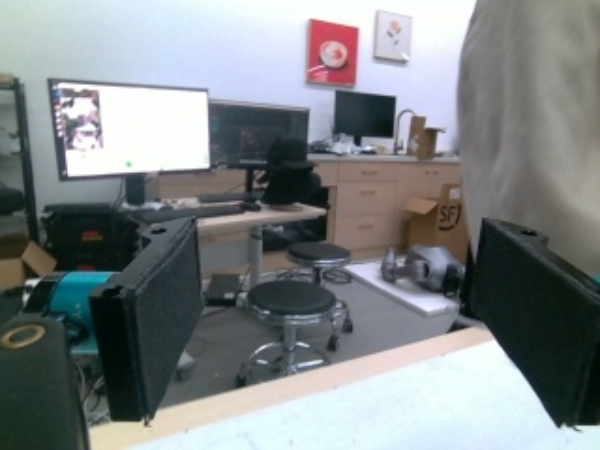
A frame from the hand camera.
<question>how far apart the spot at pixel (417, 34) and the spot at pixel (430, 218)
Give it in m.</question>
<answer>It comes to 1.88 meters.</answer>
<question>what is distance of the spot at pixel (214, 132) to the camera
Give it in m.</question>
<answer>Depth: 1.94 meters.</answer>
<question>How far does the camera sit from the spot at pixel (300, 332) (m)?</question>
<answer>2.06 meters, roughly.</answer>
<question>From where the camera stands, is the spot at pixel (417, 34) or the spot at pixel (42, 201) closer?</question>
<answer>Looks like the spot at pixel (42, 201).</answer>
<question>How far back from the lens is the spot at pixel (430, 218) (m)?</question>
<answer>Somewhere near 3.13 meters.</answer>
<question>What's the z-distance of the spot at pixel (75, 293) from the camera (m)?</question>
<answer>I'd say 0.08 meters.</answer>
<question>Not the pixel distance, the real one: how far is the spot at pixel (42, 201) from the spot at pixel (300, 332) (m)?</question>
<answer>Estimated: 1.98 meters.</answer>
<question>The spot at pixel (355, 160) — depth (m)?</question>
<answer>That's 3.13 meters.</answer>
